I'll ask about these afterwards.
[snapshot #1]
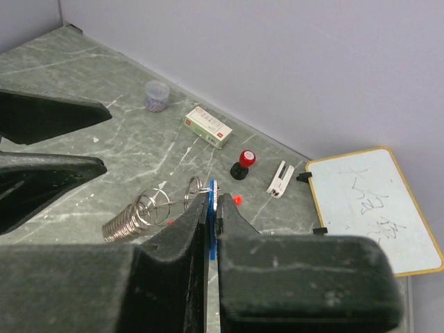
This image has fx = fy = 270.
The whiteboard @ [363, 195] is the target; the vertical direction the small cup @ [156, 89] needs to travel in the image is down.
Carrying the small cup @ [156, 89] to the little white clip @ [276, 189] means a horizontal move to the right in the frame.
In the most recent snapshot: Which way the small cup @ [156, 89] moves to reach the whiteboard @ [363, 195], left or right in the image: right.
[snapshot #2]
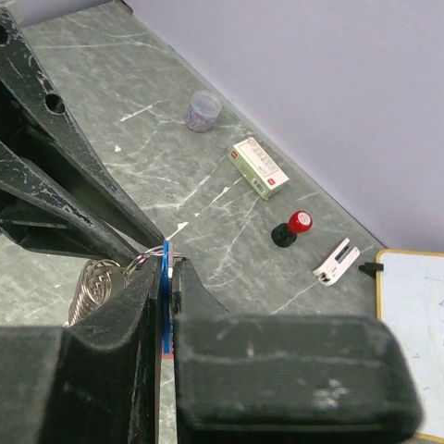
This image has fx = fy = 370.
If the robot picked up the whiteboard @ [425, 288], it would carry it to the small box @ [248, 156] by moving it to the left in the frame.
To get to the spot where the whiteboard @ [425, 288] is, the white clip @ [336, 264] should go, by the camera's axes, 0.14 m right, 0.04 m down and 0.02 m back.
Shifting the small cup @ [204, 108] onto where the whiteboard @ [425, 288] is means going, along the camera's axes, 0.37 m right, 0.32 m down and 0.07 m back.
